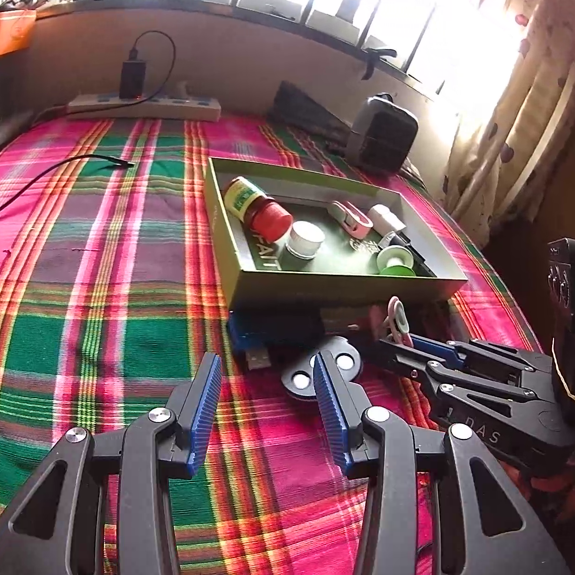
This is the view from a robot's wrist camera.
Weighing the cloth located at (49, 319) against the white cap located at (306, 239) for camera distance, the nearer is the cloth.
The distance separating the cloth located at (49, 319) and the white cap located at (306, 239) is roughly 187 millimetres.
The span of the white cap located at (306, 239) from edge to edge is 26 millimetres.
